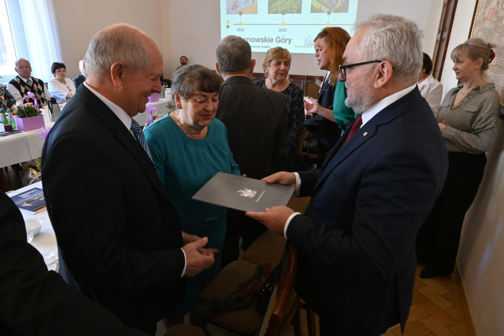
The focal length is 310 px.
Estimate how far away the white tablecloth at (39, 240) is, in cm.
132.3
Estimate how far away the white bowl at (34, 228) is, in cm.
135.9
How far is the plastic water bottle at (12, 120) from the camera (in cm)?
324.2
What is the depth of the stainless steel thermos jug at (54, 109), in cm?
371.1
